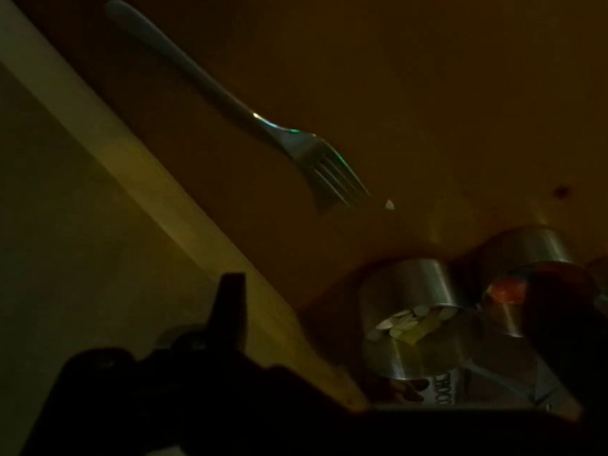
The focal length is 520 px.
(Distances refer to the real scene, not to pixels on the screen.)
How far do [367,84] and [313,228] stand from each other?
0.11 metres

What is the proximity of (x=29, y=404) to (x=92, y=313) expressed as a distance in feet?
0.16

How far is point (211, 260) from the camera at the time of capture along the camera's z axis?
0.34 meters

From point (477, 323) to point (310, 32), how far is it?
23.3 centimetres

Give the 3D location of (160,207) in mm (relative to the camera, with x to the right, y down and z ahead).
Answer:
(-87, -12, 313)

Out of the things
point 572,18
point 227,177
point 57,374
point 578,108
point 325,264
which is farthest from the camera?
point 325,264

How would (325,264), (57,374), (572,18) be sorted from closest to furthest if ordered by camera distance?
(57,374) < (572,18) < (325,264)

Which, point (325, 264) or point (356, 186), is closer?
point (356, 186)

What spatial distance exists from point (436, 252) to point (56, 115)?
0.26 meters

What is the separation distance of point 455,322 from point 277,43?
0.774 feet

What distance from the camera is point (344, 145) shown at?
31.9cm

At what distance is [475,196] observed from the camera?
0.34 metres

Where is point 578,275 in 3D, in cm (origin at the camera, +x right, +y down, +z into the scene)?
(18.1, 3.1, 34.9)

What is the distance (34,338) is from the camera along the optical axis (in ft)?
0.70

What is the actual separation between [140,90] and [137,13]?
0.148 feet

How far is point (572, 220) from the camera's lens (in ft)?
1.13

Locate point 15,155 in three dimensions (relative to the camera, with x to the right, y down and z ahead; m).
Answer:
(-0.133, -0.033, 0.237)

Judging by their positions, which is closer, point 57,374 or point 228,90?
point 57,374

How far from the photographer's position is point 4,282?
21.1 cm

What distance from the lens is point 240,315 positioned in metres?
0.14

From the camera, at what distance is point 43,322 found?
220 millimetres

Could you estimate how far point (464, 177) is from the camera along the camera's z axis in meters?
0.33

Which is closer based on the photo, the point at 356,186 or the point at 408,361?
the point at 356,186
